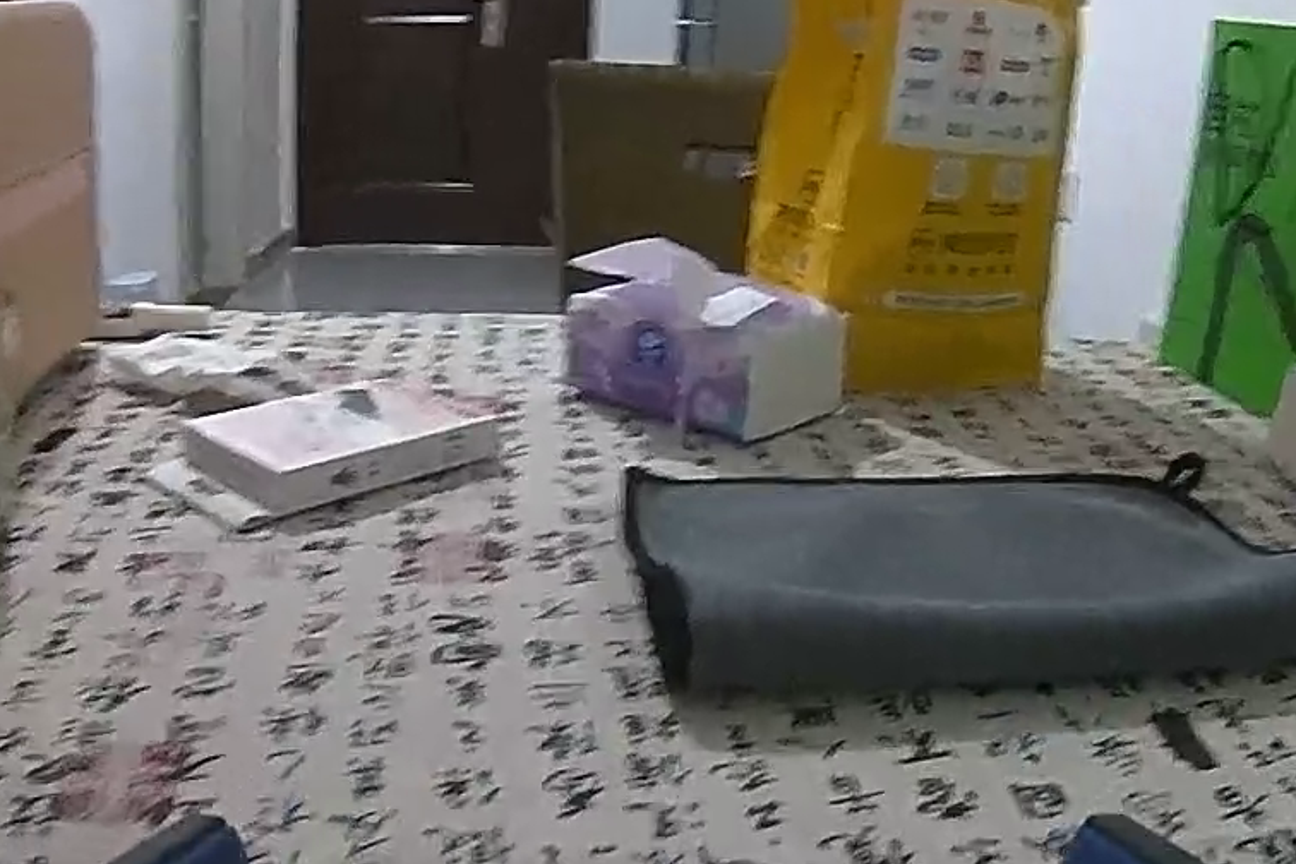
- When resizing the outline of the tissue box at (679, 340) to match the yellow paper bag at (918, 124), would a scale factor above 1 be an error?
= no
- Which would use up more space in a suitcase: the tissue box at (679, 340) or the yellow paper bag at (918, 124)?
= the yellow paper bag
